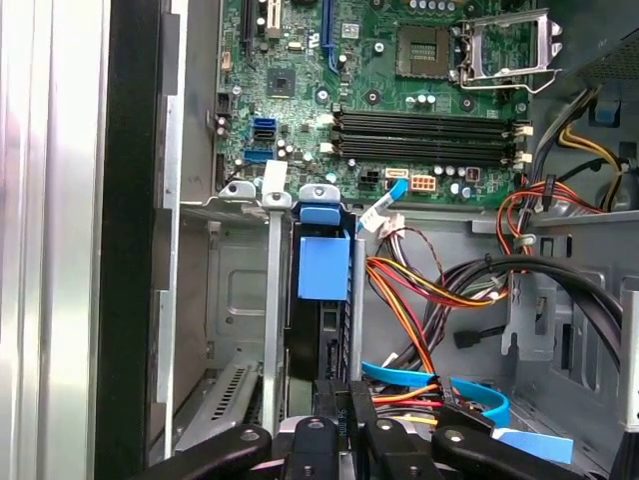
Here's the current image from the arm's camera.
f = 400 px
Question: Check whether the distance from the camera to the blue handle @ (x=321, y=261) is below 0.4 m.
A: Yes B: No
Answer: A

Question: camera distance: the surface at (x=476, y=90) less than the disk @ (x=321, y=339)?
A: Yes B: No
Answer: B

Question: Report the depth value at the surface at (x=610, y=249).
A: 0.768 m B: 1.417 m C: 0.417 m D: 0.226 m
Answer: D

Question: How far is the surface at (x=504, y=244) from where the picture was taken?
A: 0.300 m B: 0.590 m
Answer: A

